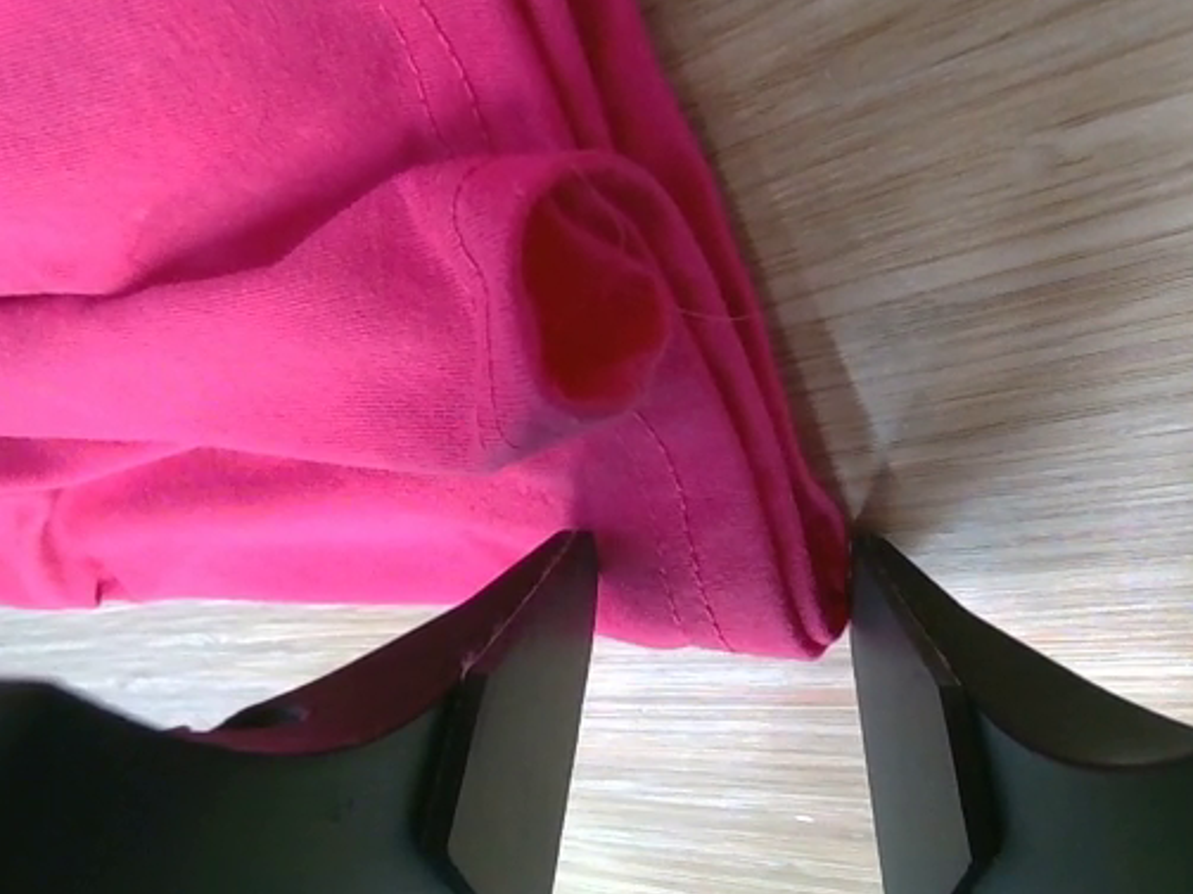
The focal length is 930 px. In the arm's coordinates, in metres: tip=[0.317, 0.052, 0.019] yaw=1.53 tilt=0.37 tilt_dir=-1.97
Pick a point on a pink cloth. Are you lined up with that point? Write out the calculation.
Pink cloth: at (364, 297)
Spot straight below the gripper: (716, 549)
Gap right in the image ≈ -0.044 m
Gap up in the image ≈ 0.046 m
Image right, in the arm's axes = (cos(yaw), sin(yaw)) = (cos(1.53), sin(1.53)) = (0.041, 0.999)
Image up, in the arm's axes = (-sin(yaw), cos(yaw)) = (-0.999, 0.041)
Move = gap right * image right + gap up * image up = -0.044 * (0.041, 0.999) + 0.046 * (-0.999, 0.041) = (-0.048, -0.042) m
New position = tip + move = (0.317, 0.052) + (-0.048, -0.042) = (0.269, 0.010) m
Length of the move = sqrt((-0.048)^2 + (-0.042)^2) = 0.064 m
Lined up (within 0.02 m)? 0.064 >= 0.02, so no
